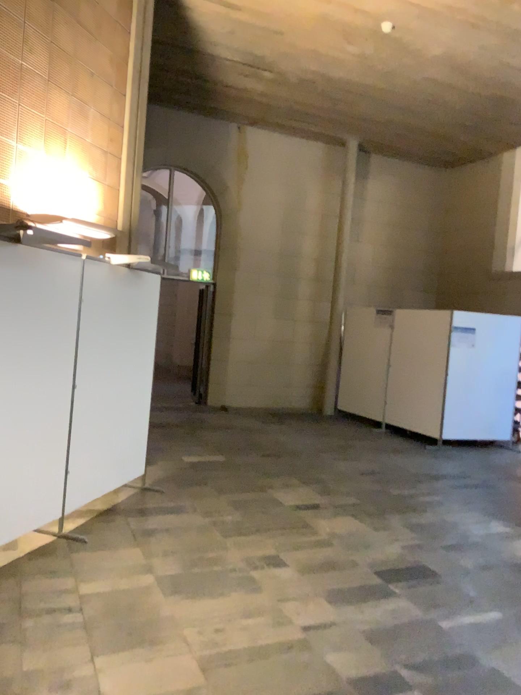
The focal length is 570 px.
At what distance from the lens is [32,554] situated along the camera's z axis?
3.65 m

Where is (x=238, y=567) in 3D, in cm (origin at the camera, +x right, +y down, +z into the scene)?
(-14, 148, 375)

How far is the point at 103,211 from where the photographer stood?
4504 millimetres

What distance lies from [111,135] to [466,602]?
13.7 ft

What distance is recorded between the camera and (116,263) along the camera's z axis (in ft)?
14.1

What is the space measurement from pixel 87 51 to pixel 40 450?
2827 millimetres

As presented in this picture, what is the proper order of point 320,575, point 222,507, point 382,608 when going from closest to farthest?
point 382,608 → point 320,575 → point 222,507

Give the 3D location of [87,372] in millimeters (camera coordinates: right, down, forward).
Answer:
(-1229, 228, 4086)

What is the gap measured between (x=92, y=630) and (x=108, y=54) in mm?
3999

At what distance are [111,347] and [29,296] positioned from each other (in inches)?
40.7

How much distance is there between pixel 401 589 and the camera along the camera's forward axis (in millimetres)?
3631

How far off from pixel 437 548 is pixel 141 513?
7.59 ft

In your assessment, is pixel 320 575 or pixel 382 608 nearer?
pixel 382 608

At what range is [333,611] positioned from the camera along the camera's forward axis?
3275 millimetres

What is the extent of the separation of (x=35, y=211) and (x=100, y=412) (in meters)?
1.52

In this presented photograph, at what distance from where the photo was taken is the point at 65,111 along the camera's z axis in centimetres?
396

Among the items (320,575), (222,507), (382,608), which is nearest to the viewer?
(382,608)

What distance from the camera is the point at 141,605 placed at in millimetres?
3160

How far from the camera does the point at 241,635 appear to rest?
2.94 metres

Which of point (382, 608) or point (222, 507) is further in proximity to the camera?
point (222, 507)

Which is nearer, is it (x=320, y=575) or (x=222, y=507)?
(x=320, y=575)

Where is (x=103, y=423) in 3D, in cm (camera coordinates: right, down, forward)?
(-119, 64, 437)

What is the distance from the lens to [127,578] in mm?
3469
